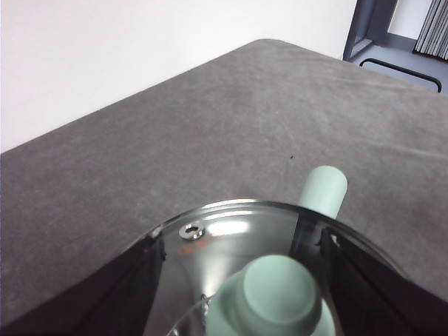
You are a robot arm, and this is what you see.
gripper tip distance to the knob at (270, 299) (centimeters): 2.2
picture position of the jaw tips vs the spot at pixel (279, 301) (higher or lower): higher
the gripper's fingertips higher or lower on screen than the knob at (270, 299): higher
